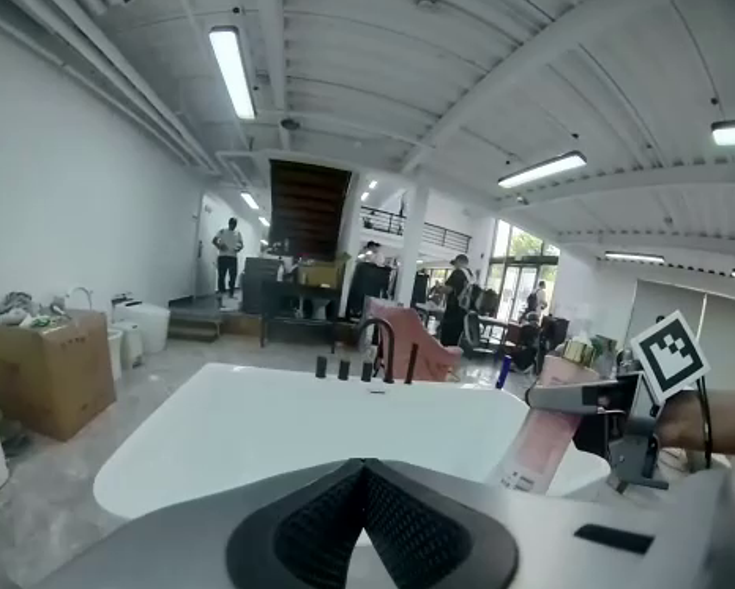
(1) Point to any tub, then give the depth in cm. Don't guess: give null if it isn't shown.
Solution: <314, 423>, 86 cm
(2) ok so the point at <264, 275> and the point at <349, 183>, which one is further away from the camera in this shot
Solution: The point at <349, 183>.
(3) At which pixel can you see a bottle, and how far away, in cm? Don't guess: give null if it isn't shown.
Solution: <543, 447>, 20 cm
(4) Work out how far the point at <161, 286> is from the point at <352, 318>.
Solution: Approx. 300 cm.
